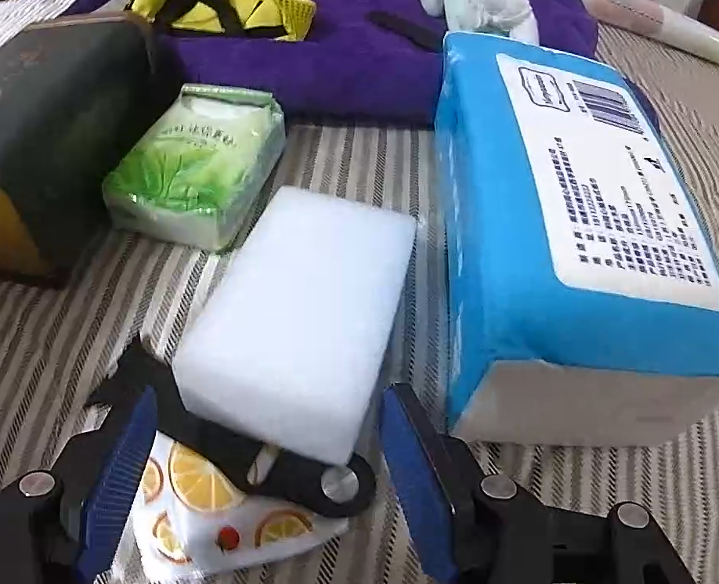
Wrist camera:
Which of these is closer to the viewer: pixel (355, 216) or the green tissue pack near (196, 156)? pixel (355, 216)
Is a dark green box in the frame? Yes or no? yes
